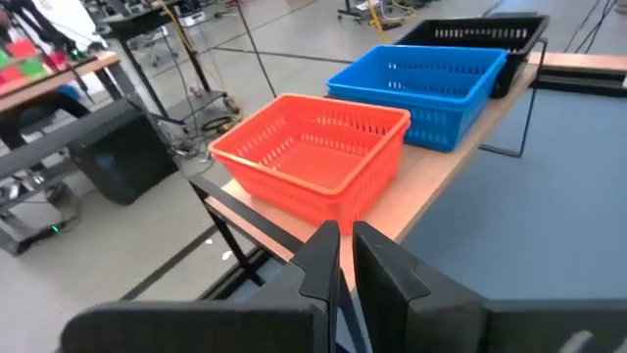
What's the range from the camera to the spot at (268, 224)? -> 25.3 centimetres
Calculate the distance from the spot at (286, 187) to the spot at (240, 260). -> 21.3 centimetres
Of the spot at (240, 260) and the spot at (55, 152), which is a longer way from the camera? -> the spot at (55, 152)
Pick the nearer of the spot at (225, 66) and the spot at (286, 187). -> the spot at (286, 187)
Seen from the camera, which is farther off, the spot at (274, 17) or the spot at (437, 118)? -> the spot at (274, 17)
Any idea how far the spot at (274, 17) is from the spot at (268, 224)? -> 573.9 centimetres
